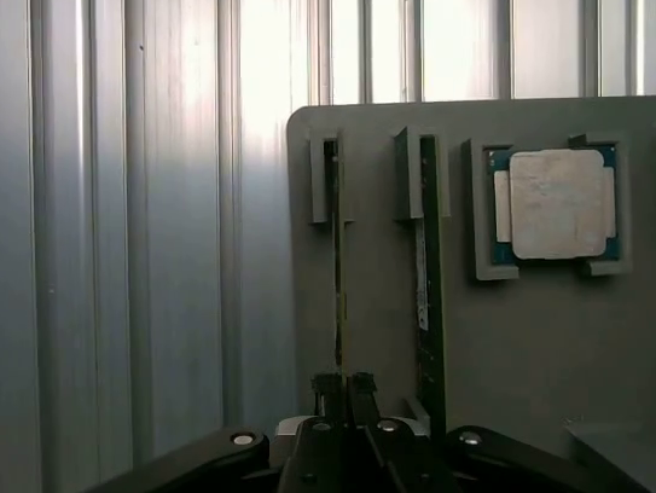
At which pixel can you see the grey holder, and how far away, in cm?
(537, 342), 20.4 cm

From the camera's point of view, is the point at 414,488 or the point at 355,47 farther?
the point at 355,47

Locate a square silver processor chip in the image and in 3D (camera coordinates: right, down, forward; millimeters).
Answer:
(559, 201), at (91, -18, 189)

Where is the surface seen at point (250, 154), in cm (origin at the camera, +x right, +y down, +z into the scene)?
(-3.3, -3.9, 20.2)

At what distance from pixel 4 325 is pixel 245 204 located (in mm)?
116

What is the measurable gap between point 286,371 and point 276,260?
0.048 metres

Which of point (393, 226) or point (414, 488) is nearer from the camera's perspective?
point (414, 488)

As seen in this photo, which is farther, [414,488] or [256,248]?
[256,248]

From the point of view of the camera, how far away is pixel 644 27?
0.211 m

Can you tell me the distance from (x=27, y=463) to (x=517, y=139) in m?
0.251

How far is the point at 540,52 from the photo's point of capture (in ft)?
0.683

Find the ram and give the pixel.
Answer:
[340, 255]

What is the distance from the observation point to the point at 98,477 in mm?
204

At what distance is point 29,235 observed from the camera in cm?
19.9

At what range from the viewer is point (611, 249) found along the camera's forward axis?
0.193 meters

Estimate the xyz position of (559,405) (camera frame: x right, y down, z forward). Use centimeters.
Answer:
(9.9, 6.8, 20.6)

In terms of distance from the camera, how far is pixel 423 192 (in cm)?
17.9

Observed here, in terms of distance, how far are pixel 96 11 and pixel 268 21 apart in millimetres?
75

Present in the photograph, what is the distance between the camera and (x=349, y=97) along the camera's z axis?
204 millimetres

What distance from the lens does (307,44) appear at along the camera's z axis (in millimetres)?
204
